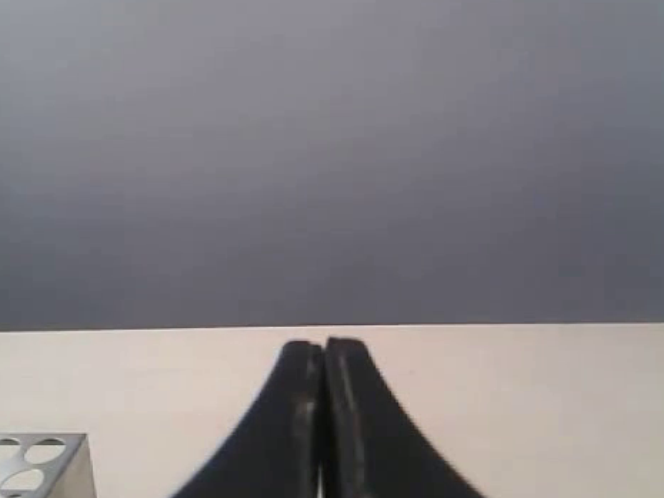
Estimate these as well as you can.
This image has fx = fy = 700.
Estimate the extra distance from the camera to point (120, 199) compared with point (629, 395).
41.2 centimetres
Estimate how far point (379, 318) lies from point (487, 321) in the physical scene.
15.2 centimetres
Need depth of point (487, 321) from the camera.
100.0 centimetres
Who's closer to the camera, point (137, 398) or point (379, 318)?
point (137, 398)
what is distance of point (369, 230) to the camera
96.7 centimetres
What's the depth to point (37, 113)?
95.9 centimetres
